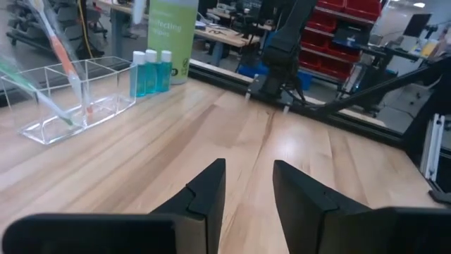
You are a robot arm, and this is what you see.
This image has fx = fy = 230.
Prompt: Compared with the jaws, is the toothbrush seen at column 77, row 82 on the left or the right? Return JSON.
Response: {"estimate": "left"}

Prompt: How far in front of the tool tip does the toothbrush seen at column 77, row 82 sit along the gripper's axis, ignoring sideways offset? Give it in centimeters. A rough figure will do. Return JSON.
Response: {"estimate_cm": 22}

